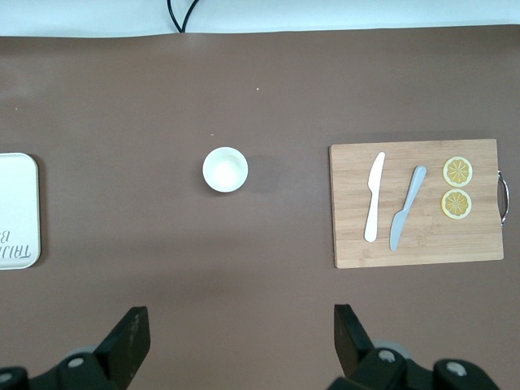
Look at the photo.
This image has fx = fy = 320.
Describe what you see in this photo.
A brown tabletop is seen from above, with a wooden board on the right holding two knives and some lemon slices. A small round white cup or bowl sits near the middle, and part of a white object with lettering shows at the left edge. Two black robot grippers reach in from the bottom, and a dark cable is visible at the top.

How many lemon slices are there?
There are two lemon slices.

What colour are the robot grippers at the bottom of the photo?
Black.

Checking: how far is the upright cup near (223, 169) from my camera right now? Answer in centimetres.
56

